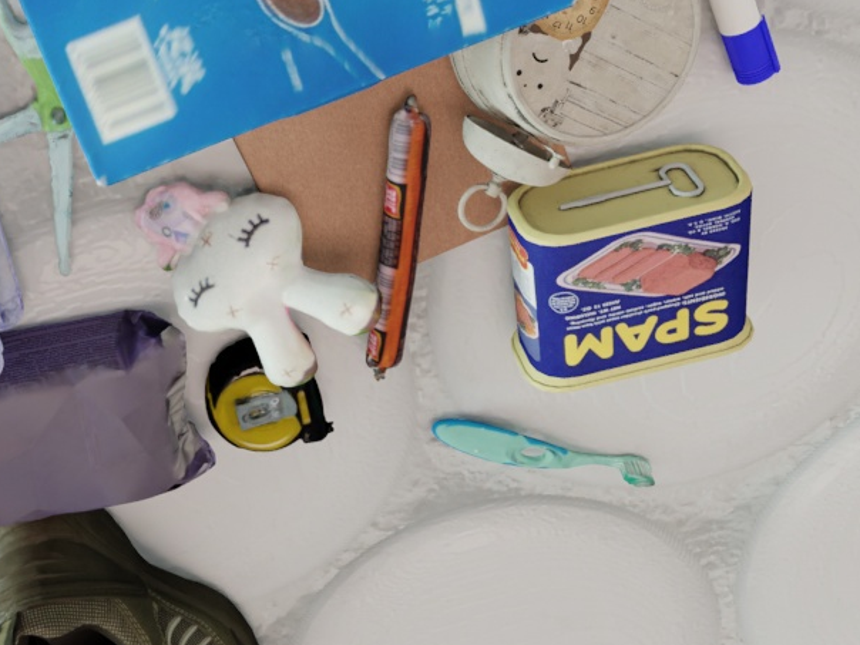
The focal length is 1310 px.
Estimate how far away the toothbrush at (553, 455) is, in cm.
72.0
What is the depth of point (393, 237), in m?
0.62
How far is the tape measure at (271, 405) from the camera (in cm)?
67.2
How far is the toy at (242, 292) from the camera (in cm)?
62.1
